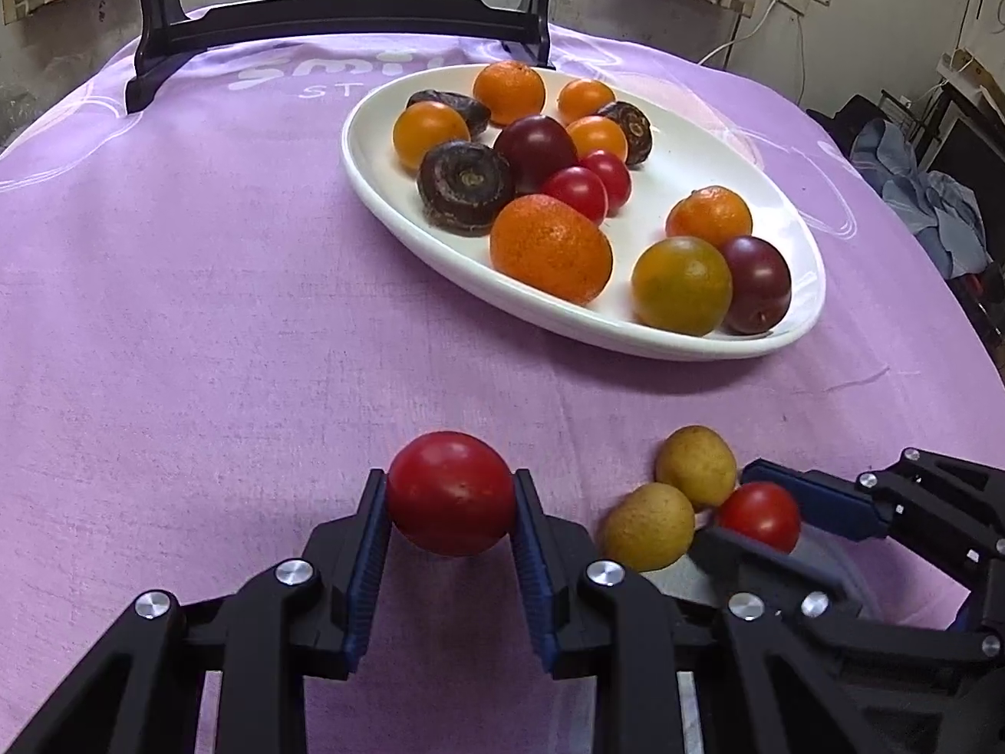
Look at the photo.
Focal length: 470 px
how wide is the red tomato, more than 0.058 metres?
[A] Yes
[B] No
[B]
For this image, determine the depth of the purple cloth.
[A] 0.157 metres
[B] 0.258 metres
[C] 0.058 metres
[D] 0.096 metres
[A]
